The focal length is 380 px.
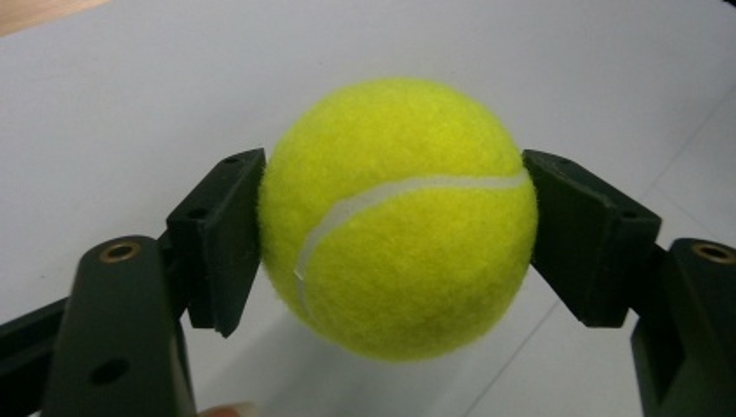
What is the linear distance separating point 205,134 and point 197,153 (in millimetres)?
12

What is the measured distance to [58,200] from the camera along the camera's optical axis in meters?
0.170

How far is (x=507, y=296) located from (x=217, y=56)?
210 mm

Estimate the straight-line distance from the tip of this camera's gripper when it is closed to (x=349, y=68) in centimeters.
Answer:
14.9

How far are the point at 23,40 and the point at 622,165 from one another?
1.165 feet

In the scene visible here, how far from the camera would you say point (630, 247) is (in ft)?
0.252

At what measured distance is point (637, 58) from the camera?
0.283 meters

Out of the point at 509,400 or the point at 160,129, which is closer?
the point at 509,400

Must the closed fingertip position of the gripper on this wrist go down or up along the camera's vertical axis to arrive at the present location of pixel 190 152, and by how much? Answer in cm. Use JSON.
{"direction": "up", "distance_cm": 2.4}

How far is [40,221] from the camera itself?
16.4 centimetres

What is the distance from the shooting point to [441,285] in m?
0.079

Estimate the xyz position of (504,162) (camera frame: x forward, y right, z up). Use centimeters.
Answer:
(8.6, 3.1, 1.1)

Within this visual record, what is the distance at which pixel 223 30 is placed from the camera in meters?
0.231

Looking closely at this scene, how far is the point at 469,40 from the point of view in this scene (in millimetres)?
260

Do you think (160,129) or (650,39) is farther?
(650,39)

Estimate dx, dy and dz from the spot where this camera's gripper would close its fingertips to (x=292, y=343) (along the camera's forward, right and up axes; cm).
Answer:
(4.9, -3.6, -6.1)

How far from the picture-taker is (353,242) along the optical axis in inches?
3.11

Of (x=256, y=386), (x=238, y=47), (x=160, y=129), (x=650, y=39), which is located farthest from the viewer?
(x=650, y=39)

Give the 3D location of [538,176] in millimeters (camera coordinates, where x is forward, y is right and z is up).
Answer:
(99, 45, 9)

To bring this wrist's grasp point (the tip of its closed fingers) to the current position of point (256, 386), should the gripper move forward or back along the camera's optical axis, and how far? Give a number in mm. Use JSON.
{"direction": "forward", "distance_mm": 40}

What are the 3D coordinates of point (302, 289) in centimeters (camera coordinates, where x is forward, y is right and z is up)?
(8.8, -1.5, -1.9)

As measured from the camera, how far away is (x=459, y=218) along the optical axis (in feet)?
0.256

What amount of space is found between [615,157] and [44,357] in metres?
0.276

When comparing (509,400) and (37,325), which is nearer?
(37,325)

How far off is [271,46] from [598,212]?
0.692 feet

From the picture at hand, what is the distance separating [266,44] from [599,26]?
0.256 meters

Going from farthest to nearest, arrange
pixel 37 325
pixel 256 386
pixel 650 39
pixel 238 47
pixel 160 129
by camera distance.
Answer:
pixel 650 39
pixel 238 47
pixel 160 129
pixel 256 386
pixel 37 325
